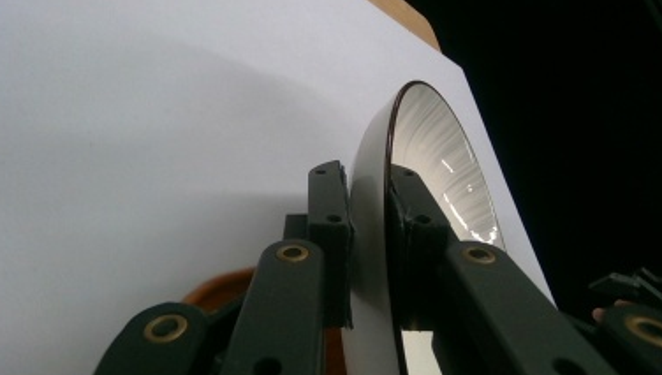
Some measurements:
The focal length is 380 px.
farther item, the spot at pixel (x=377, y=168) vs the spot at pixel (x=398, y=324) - the spot at pixel (x=377, y=168)
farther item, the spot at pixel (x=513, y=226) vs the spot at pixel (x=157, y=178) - the spot at pixel (x=513, y=226)
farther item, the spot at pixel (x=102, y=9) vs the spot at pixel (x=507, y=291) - the spot at pixel (x=102, y=9)
